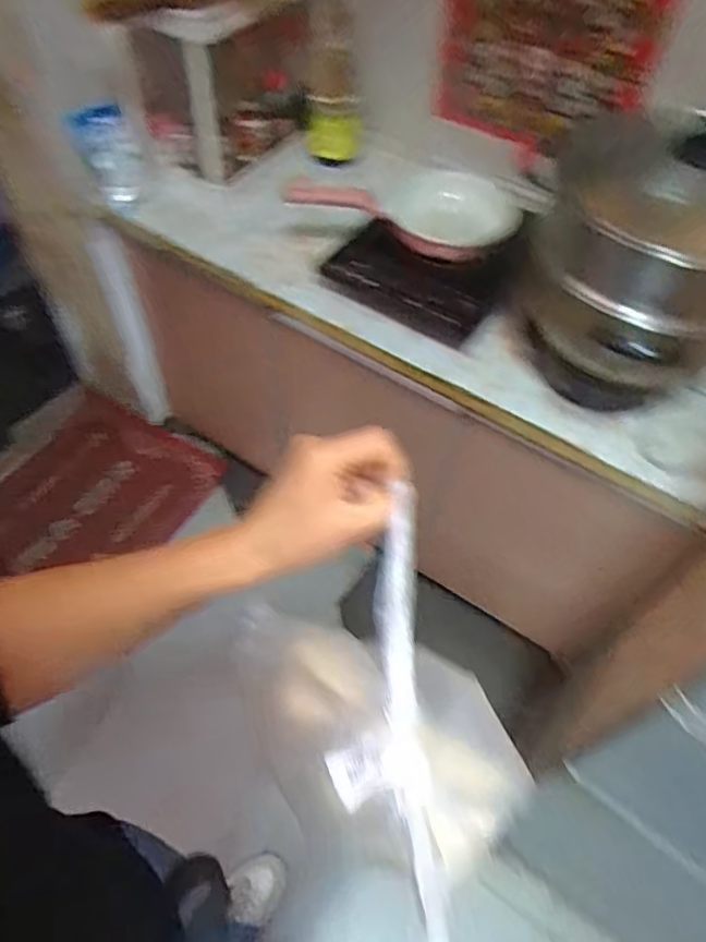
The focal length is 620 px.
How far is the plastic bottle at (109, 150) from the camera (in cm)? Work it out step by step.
Opposite edges: (83, 107), (134, 208)
Physical size ≈ 19.3 cm
Size in the image = √((134 - 83)² + (208 - 107)²) = 113 px
Depth = focal length · physical size / size in the image = 620 · 19.3 / 113 = 105.9 cm
